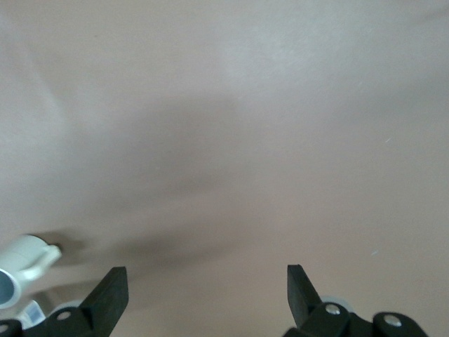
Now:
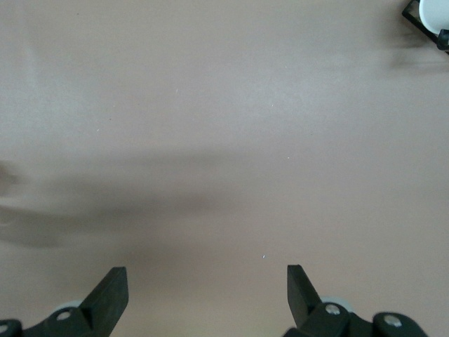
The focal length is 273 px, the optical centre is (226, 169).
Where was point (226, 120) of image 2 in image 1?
[306, 119]
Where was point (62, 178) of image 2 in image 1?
[132, 232]
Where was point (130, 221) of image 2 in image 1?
[218, 256]
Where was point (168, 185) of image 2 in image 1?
[252, 209]
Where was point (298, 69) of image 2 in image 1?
[385, 32]
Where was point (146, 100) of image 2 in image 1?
[206, 121]
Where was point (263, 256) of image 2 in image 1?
[373, 254]
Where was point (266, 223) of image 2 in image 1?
[371, 220]
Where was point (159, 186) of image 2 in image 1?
[243, 212]
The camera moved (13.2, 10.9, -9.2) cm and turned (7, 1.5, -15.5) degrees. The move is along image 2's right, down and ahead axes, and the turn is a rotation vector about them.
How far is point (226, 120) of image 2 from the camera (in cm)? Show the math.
Match in image 1: (306, 119)
Lens distortion: small
With the camera's turn undone = (306, 119) rotated by (-7, -1.5, 15.5) degrees = (303, 174)
Shift in x = 303 - 226 = 77 px
Pixels from centre = 303 - 226 = 77 px
Depth = (focal length · move right - pixels from centre · move ahead) / shift = (273 · 13.2 - 77 · (-9.2)) / 77 = (3603.6 - (-708.4)) / 77 = 4312 / 77 = 56.0 cm
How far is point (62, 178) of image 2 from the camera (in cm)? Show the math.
Match in image 1: (132, 232)
Lens distortion: small
With the camera's turn undone = (132, 232) rotated by (-7, -1.5, 15.5) degrees = (102, 239)
Shift in y = 239 - 178 = 61 px
Pixels from centre = 239 - 169 = 70 px
Depth = (focal length · move down - pixels from centre · move ahead) / shift = (273 · 10.9 - 70 · (-9.2)) / 61 = (2975.7 - (-644)) / 61 = 3619.7 / 61 = 59.3 cm
